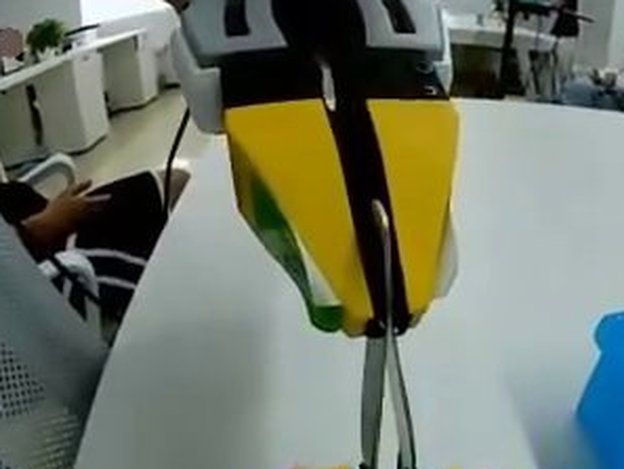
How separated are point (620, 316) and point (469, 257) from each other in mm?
137

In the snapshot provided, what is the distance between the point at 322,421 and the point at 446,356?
0.233 ft

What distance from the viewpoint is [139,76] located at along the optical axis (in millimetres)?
3652

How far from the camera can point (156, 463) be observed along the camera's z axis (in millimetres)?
166

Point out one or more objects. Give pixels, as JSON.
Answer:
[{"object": "tweezers", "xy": [372, 392]}]

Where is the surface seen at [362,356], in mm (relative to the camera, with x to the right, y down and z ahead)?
(24, 60, 213)

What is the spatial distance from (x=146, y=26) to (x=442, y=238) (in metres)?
4.70

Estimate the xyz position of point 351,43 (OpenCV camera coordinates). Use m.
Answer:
(0.009, -0.052, 0.112)

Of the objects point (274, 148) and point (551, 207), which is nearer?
point (274, 148)

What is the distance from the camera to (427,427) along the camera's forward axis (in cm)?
17.2

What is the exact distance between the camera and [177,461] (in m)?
0.17

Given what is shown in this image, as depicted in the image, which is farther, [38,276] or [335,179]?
[38,276]

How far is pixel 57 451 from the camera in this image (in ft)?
0.61

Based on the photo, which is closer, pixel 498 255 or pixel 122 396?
pixel 122 396

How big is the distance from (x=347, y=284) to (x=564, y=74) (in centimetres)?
236.2

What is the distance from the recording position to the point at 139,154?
269.5 cm

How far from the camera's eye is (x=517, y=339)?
0.21 meters

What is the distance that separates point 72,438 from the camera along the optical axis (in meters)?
0.20
